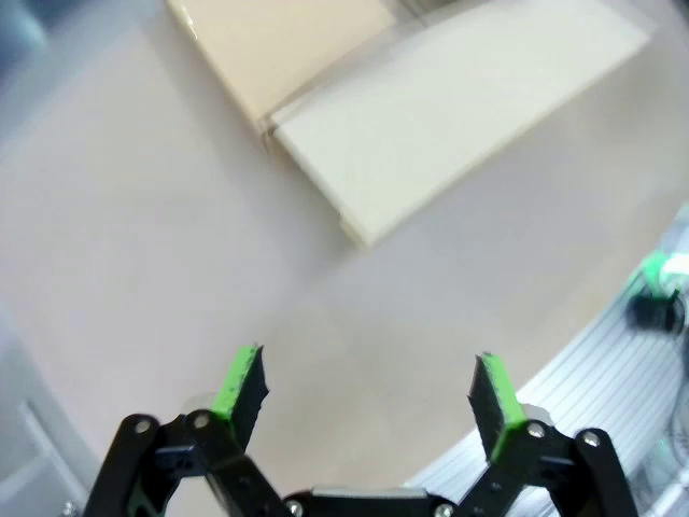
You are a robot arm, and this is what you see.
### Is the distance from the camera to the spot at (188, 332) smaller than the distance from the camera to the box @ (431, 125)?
no

